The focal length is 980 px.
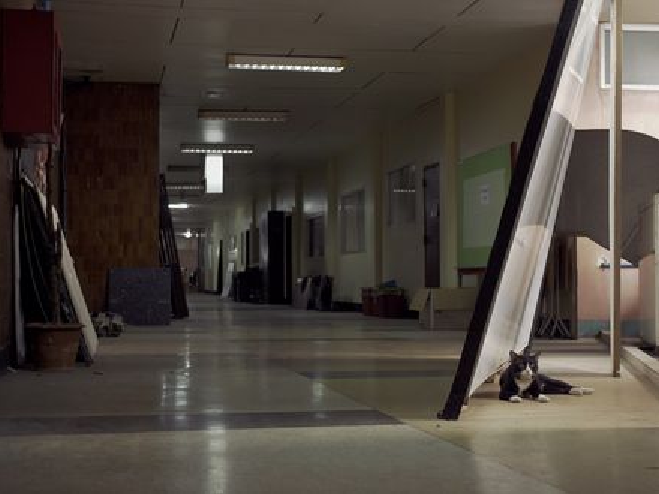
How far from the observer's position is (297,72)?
11.4 meters

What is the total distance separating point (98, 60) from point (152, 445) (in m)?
8.11

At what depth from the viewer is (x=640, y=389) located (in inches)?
204

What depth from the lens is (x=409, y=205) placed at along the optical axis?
14.5 meters

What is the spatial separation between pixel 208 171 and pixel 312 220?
3768 mm

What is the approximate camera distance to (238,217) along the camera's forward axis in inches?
1232

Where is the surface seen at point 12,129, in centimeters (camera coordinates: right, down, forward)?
(-180, -67, 560)

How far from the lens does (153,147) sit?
39.4ft

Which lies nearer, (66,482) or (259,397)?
(66,482)

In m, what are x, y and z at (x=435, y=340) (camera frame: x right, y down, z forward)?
(1.00, 0.88, 9.23)

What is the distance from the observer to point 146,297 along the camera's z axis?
1161 cm

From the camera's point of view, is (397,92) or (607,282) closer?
(607,282)

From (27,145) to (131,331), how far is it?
4.65 meters

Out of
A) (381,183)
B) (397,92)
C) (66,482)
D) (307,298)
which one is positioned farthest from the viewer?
(307,298)

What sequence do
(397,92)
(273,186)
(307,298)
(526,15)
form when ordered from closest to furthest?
(526,15), (397,92), (307,298), (273,186)

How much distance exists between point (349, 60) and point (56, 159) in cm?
334

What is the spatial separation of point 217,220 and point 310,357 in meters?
30.3

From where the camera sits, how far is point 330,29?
943cm

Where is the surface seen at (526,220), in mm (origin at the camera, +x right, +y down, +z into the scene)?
(885, -118, 4389)

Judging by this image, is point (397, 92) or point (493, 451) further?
point (397, 92)

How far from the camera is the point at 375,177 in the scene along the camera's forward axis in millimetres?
16146

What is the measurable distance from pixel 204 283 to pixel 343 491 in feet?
135

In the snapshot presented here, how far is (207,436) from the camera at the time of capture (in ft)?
11.8
